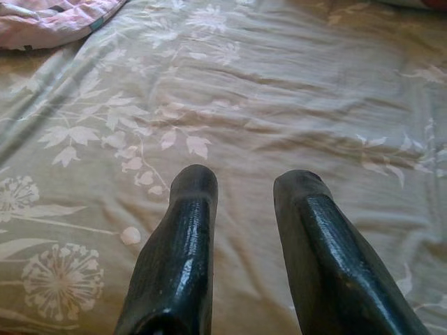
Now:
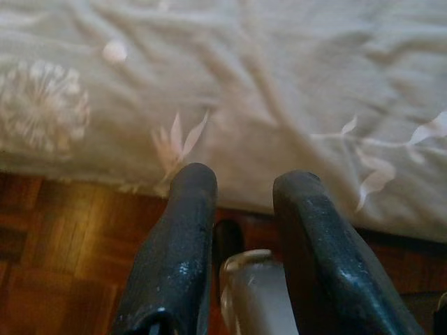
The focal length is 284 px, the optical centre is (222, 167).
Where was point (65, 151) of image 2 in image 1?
[72, 321]
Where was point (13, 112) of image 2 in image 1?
[36, 286]
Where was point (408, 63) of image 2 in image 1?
hidden
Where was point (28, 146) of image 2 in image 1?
[41, 315]
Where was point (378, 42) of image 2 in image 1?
hidden
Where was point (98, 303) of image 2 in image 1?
out of view
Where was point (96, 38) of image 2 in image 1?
[117, 225]
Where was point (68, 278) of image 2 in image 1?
out of view
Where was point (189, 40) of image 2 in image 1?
hidden
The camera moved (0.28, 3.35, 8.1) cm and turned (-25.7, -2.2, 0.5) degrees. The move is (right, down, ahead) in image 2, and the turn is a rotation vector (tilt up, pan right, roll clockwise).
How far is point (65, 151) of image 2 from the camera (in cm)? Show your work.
Match in image 1: (72, 321)
Lens distortion: small
Without the rotation = (72, 321) rotated by (25.7, 2.2, -0.5) degrees = (103, 180)
Disparity in x = 103 - 65 = 38 px
Pixels from centre = 103 - 222 = -119 px
Depth = (focal length · move right - pixels from centre · move ahead) / disparity = (284 · 0.28 - (-119) · 8.1) / 38 = (79.52 - (-963.9)) / 38 = 1043.42 / 38 = 27.5 cm
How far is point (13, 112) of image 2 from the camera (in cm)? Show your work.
Match in image 1: (36, 286)
Lens distortion: small
Without the rotation = (36, 286) rotated by (25.7, 2.2, -0.5) degrees = (65, 153)
Disparity in x = 65 - 13 = 52 px
Pixels from centre = 65 - 222 = -157 px
Depth = (focal length · move right - pixels from centre · move ahead) / disparity = (284 · 0.28 - (-157) · 8.1) / 52 = (79.52 - (-1271.7)) / 52 = 1351.22 / 52 = 26.0 cm
